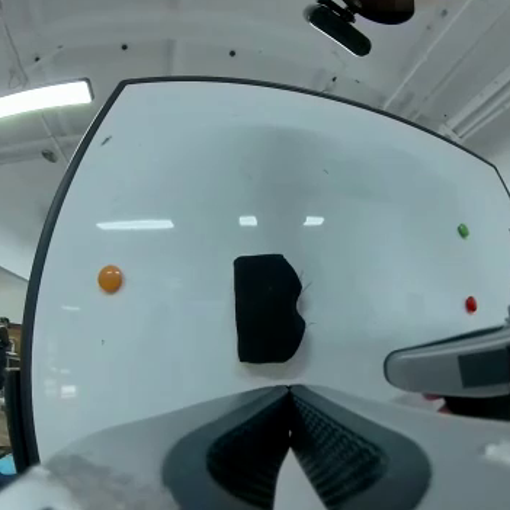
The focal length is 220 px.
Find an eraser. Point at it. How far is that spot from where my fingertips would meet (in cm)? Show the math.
Where the fingertips would meet: at (292, 372), depth ≈ 11.0 cm
Eraser: at (268, 310), depth ≈ 23.7 cm
Ahead = object depth − fingertip depth = 23.7 − 11.0 = 12.7 cm
Right of the fingertips ≈ -1.8 cm
Down from the fingertips ≈ -1.1 cm
Total distance = √(ahead² + right² + down²) = √(12.7² + (-1.8)² + (-1.1)²) = 12.9 cm
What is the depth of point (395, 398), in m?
0.240
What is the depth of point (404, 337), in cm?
27.0
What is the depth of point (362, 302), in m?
0.273
